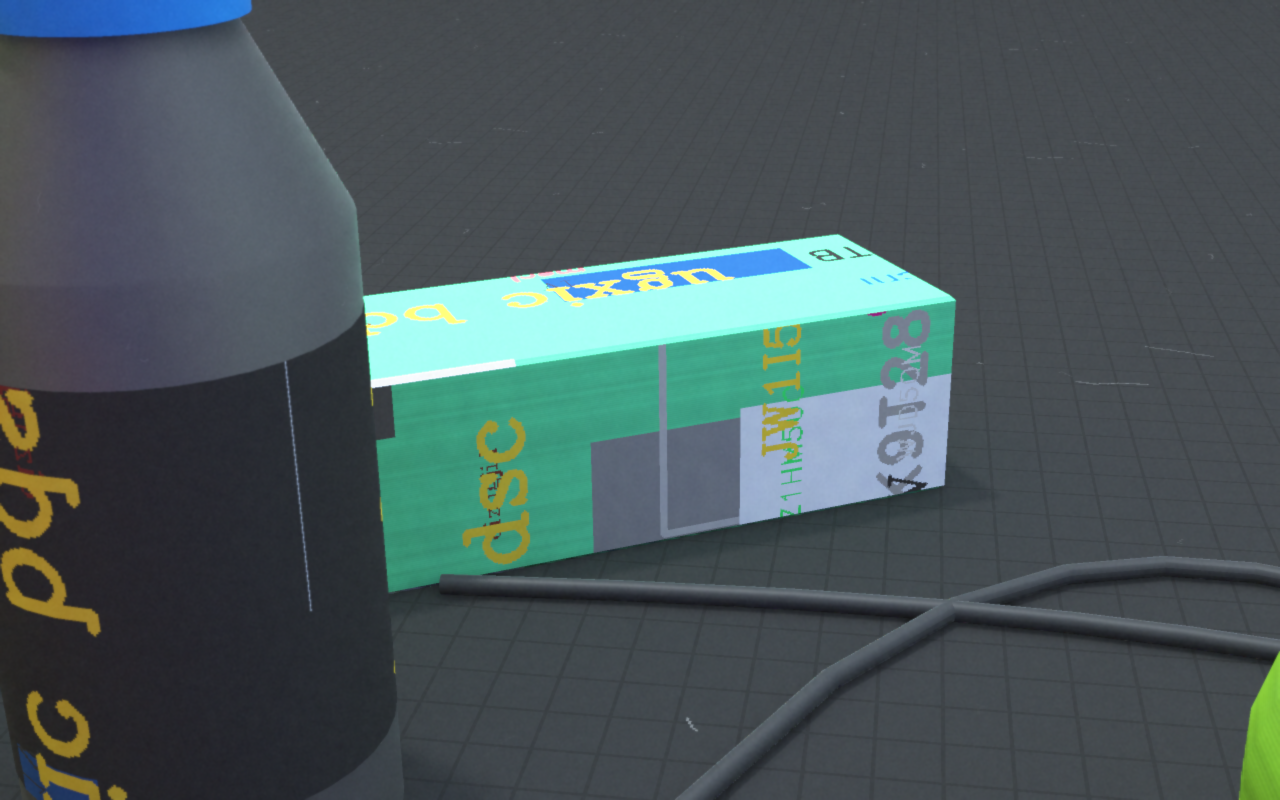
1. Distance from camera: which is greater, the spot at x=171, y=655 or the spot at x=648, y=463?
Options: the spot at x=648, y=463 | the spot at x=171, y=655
the spot at x=648, y=463
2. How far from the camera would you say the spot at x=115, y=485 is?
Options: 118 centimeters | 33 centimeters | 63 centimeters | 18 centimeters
18 centimeters
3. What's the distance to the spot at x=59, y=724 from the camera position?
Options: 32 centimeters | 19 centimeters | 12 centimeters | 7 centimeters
19 centimeters
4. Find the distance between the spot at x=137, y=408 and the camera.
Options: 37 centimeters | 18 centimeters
18 centimeters
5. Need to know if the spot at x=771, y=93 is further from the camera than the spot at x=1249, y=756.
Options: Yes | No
Yes
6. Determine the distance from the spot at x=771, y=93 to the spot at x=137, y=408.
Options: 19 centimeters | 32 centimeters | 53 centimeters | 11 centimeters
53 centimeters
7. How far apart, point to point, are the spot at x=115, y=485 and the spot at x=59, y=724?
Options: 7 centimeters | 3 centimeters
3 centimeters
